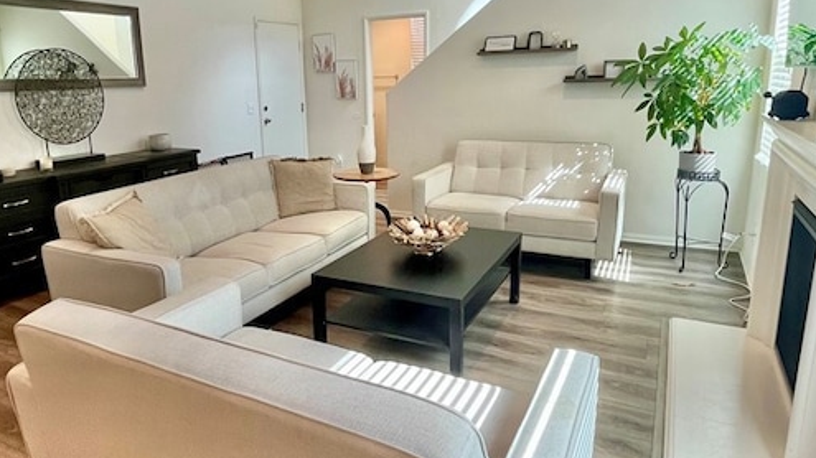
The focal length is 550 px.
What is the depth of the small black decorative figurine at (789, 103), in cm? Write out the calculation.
Edges: (766, 99), (809, 99)
Actual span ≈ 18.4 cm
Apparent span = 809 - 766 = 43 px
Distance from the camera = focal length * actual span / apparent span = 550 * 18.4 / 43 = 235.3 cm
